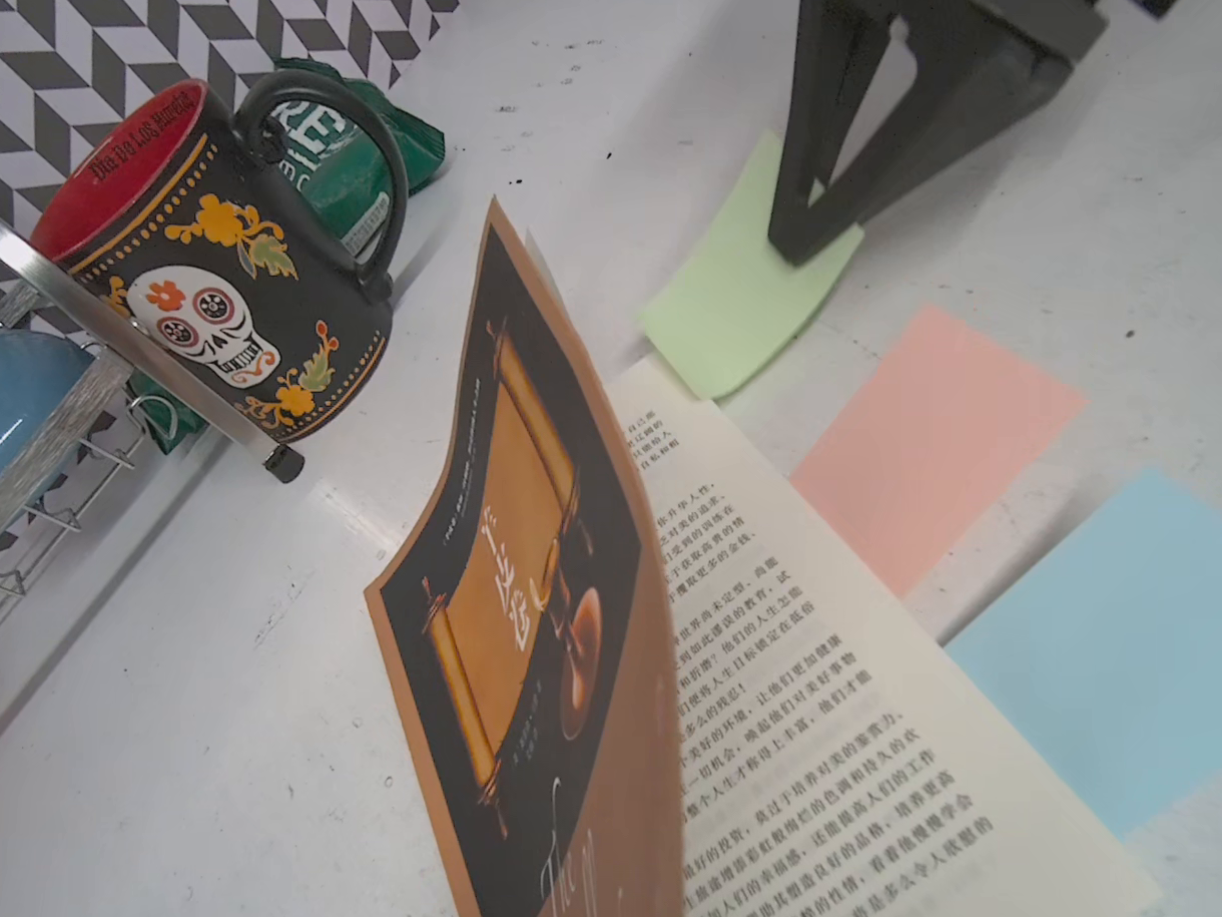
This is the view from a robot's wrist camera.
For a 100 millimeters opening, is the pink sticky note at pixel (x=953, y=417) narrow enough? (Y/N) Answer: Y.
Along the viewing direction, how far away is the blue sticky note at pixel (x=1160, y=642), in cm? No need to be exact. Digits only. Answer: 15
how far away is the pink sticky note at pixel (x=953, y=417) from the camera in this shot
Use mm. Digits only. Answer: 197
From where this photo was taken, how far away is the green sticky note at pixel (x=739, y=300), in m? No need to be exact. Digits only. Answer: 0.25
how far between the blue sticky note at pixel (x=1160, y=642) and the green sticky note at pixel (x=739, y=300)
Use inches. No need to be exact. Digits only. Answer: 6
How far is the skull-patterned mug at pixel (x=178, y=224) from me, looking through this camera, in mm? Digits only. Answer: 270
